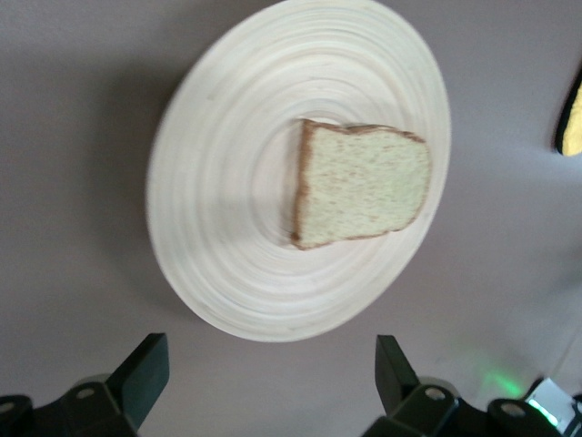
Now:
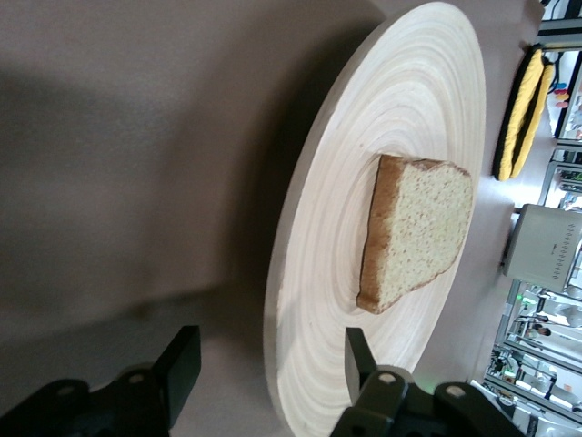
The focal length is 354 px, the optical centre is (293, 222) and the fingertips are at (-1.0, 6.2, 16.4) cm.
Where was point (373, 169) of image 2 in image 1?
[294, 131]
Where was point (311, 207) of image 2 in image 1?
[198, 152]
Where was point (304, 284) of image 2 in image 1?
[205, 208]
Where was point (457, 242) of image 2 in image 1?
[414, 205]
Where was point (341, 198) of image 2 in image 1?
[250, 151]
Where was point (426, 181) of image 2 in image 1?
[352, 144]
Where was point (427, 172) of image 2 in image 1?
[353, 136]
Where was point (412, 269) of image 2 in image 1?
[347, 221]
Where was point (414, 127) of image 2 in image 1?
[347, 97]
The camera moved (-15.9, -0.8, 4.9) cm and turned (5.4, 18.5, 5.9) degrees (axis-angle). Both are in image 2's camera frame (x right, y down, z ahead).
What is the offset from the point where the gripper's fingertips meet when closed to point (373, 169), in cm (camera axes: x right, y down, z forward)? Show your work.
In image 1: (294, 131)
Lens distortion: small
Without the rotation = (294, 131) rotated by (-5.4, -18.5, -5.9) degrees = (169, 168)
Shift in x = 169 - 373 = -204 px
Pixels from centre = 169 - 293 = -124 px
Depth = (focal length × move right - pixels from centre × move ahead) / shift = (354 × (-15.9) - (-124) × 4.9) / (-204) = (-5628.6 - (-607.6)) / (-204) = -5021 / (-204) = 24.6 cm
Right of the camera = (x - centre x) × depth / focal length = (373 - 293) × 24.6 / 354 = 5.6 cm
Down from the camera = (y - centre y) × depth / focal length = (169 - 222) × 24.6 / 354 = -3.7 cm
From the fingertips = (right, down, depth) - fingertips = (5.6, -3.7, 24.6) - (-1.0, 6.2, 16.4) = (6.6, -9.9, 8.2) cm
Is that point where the fingertips would close? no
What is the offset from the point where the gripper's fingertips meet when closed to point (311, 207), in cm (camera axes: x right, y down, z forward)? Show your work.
In image 1: (198, 152)
Lens distortion: small
Without the rotation = (198, 152) rotated by (-5.4, -18.5, -5.9) degrees = (55, 196)
Shift in x = 55 - 311 = -256 px
Pixels from centre = 55 - 293 = -238 px
Depth = (focal length × move right - pixels from centre × move ahead) / shift = (354 × (-15.9) - (-238) × 4.9) / (-256) = (-5628.6 - (-1166.2)) / (-256) = -4462.4 / (-256) = 17.4 cm
Right of the camera = (x - centre x) × depth / focal length = (311 - 293) × 17.4 / 354 = 0.9 cm
Down from the camera = (y - centre y) × depth / focal length = (207 - 222) × 17.4 / 354 = -0.7 cm
From the fingertips = (right, down, depth) - fingertips = (0.9, -0.7, 17.4) - (-1.0, 6.2, 16.4) = (1.9, -6.9, 1.0) cm
Is that point where the fingertips would close? no
